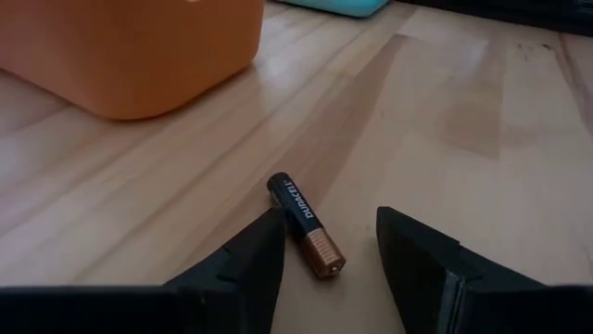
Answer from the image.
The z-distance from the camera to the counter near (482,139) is 6.1 inches.
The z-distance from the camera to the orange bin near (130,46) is 4.7 inches.
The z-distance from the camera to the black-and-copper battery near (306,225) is 3.9 inches.
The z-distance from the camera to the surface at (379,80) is 7.8 inches.
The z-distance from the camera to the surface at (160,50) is 5.1 inches.
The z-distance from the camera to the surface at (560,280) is 3.9 inches.
